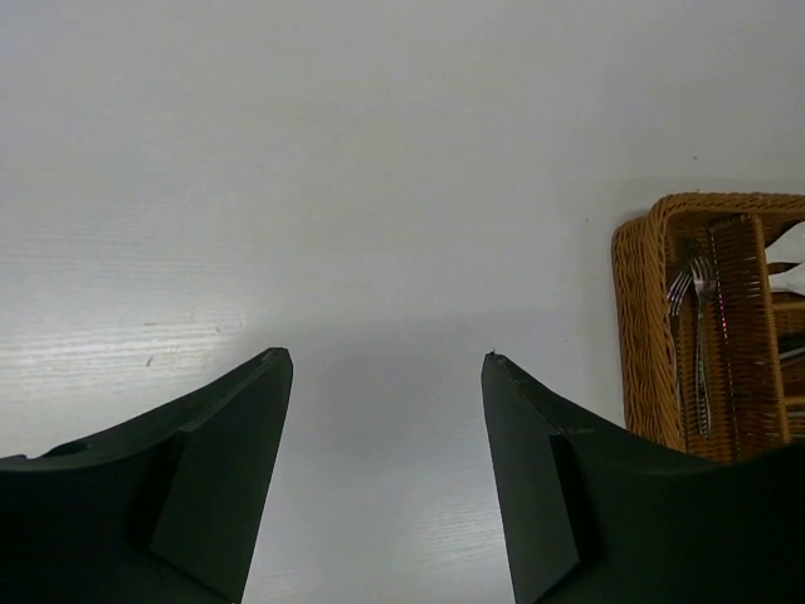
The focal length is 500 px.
Looking down the gripper's axis, how far ahead of the tips is the slim silver utensil at column 702, row 271? Round it. Tell me briefly.
Answer: 0.24 m forward.
In the left-right direction, how far is the wicker divider from the fingers? Round it. Tell me briefly.
Answer: I'd say 0.33 m right.
The slim silver utensil at column 702, row 271 sits on which side of the fingers, left or right? Tell me briefly.
Answer: Right!
What is the depth gap between the gripper fingertips and the wicker divider, along the approach direction only? Round it. Tell me briefly.
Answer: 0.14 m forward.
